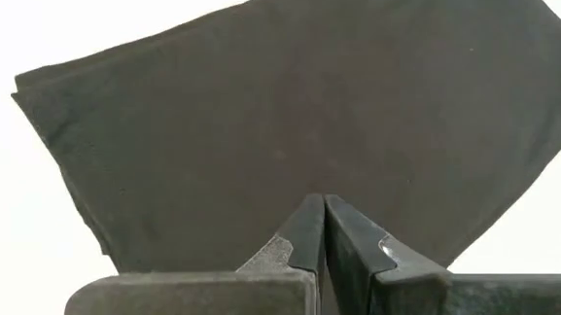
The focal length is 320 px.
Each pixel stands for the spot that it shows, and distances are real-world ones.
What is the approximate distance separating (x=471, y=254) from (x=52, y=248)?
0.907ft

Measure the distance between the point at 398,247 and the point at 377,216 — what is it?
0.154 m

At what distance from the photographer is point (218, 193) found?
0.690 feet

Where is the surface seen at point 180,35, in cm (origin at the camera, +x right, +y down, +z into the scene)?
(-7.5, -9.2, 23.9)

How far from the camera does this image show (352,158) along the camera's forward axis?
0.227 meters

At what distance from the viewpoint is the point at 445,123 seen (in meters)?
0.242

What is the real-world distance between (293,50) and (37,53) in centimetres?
18.2

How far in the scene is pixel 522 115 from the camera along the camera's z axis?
0.253 m

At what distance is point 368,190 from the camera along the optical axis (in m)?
0.221

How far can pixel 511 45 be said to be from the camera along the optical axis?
272mm

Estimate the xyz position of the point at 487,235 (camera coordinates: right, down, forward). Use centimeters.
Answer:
(15.4, 5.8, 22.6)

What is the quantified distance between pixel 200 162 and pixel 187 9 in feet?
0.417

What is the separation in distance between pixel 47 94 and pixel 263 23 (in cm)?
16.0

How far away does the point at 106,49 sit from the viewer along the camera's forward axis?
9.15 inches

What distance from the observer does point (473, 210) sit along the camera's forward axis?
22.6 cm

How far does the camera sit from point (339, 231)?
80 millimetres

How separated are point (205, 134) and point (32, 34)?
14.5 centimetres

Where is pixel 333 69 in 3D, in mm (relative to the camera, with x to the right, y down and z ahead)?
(42, -69, 244)
